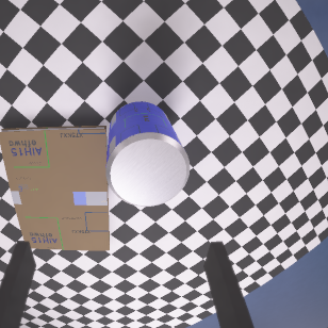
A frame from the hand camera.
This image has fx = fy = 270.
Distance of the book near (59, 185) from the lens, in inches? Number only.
13.0
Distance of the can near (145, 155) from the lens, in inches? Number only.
8.7
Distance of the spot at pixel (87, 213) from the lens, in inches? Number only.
14.0
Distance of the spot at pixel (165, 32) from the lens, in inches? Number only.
10.8
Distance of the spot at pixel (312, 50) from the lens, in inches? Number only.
12.1
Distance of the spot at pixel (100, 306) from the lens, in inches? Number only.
19.2
